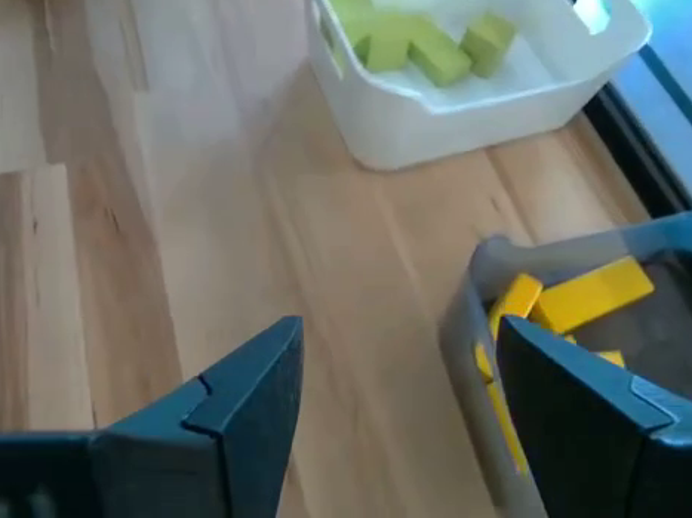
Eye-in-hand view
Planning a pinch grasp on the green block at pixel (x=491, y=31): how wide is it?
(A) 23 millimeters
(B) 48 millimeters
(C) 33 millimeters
C
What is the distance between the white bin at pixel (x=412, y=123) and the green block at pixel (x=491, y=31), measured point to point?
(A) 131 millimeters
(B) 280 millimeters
A
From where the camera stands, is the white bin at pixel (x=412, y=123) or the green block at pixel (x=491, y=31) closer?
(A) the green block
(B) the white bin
B
